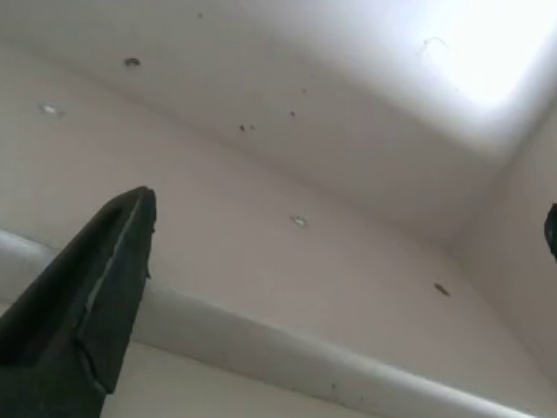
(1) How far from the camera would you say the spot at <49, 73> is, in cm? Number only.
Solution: 21.1
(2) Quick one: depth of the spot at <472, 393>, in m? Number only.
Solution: 0.152
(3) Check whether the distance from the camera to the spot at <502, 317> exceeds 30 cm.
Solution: No.
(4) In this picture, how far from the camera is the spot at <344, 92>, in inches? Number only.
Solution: 9.8
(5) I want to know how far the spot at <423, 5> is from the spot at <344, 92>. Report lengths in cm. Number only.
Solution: 5.3
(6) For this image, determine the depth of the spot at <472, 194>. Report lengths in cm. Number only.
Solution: 27.3
